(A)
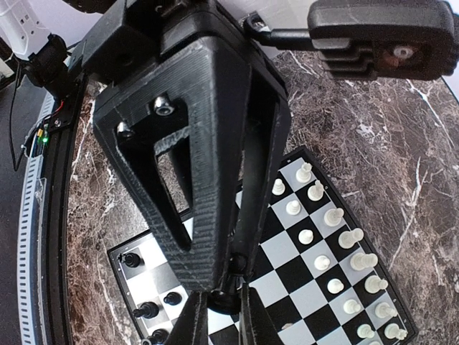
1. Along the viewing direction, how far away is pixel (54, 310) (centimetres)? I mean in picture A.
26 centimeters
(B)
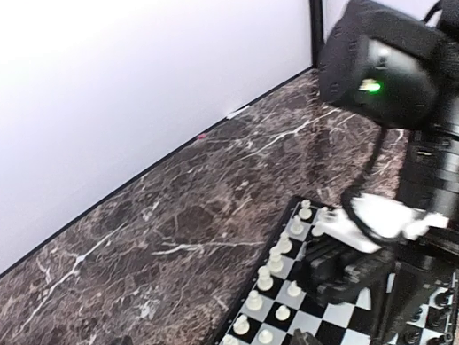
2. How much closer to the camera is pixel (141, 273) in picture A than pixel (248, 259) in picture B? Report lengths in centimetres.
15 centimeters
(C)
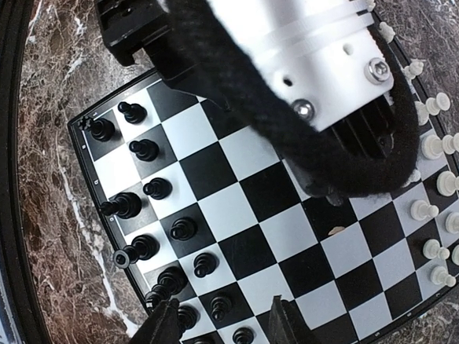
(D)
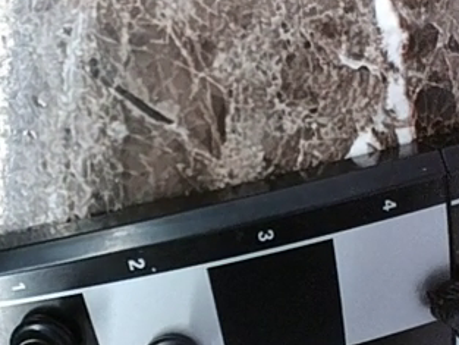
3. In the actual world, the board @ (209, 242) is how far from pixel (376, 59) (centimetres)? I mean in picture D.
7 centimeters
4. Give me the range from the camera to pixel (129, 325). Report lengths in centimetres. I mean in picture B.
36 centimeters
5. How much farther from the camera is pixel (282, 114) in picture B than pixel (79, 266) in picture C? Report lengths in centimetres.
45 centimeters
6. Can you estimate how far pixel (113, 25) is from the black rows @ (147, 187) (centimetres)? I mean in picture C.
11 centimeters
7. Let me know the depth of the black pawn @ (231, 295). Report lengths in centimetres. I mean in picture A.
9 centimeters
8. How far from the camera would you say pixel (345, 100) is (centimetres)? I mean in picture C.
6 centimeters
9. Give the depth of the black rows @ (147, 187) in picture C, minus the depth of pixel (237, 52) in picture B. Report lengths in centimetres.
-48 centimeters
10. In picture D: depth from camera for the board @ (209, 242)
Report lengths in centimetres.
12 centimeters
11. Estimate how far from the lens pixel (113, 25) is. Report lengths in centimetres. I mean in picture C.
9 centimeters
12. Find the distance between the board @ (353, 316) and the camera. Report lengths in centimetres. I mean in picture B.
31 centimeters
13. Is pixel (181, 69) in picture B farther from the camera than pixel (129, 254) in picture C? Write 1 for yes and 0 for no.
1
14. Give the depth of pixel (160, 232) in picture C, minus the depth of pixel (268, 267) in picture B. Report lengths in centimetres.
-19 centimeters
